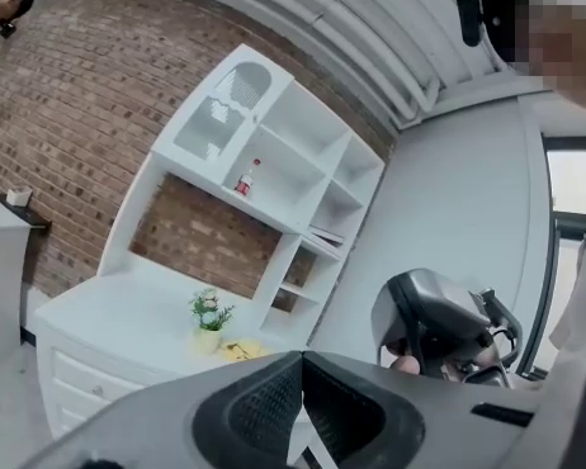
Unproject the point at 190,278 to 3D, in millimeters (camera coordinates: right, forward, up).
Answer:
(-516, 885, -211)

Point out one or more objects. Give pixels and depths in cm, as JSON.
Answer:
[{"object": "pot", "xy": [208, 341], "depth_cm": 48.1}]

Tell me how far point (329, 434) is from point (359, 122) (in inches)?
72.42

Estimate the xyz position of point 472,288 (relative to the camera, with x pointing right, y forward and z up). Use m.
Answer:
(0.880, 0.696, -0.240)

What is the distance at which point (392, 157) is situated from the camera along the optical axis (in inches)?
64.00

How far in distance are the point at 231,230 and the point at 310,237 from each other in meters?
0.451

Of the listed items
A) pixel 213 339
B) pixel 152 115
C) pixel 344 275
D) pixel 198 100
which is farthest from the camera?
pixel 344 275

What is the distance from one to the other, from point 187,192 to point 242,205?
13.54 inches

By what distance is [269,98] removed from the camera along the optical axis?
78.1cm

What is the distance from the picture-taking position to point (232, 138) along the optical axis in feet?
2.376

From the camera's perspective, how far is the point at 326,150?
1.114 m

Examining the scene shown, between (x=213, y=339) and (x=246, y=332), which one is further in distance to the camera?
(x=246, y=332)

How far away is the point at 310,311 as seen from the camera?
0.986 metres

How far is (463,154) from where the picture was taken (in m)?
1.038

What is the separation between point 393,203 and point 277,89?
1119mm

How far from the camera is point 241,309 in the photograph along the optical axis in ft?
3.206

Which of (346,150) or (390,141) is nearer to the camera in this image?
(346,150)

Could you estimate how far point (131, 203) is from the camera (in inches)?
24.40
